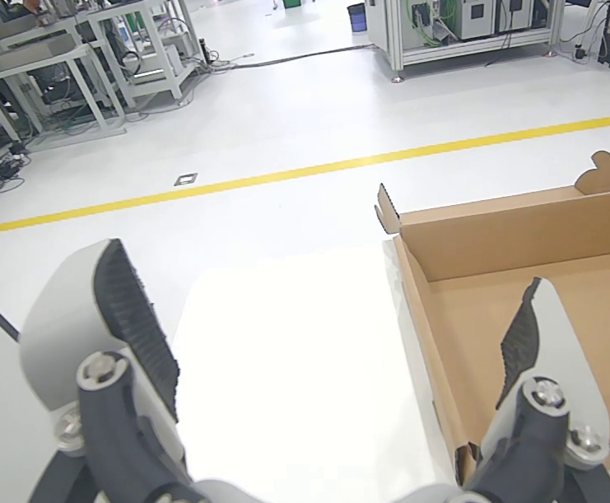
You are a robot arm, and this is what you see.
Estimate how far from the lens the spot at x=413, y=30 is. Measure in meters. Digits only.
2.802
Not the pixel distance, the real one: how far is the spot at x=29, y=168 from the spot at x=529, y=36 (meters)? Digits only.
3.786
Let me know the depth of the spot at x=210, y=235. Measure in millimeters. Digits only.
1822
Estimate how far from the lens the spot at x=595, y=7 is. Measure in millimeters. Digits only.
2448
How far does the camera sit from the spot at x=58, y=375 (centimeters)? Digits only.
8.6
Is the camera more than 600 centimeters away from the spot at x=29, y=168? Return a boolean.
false
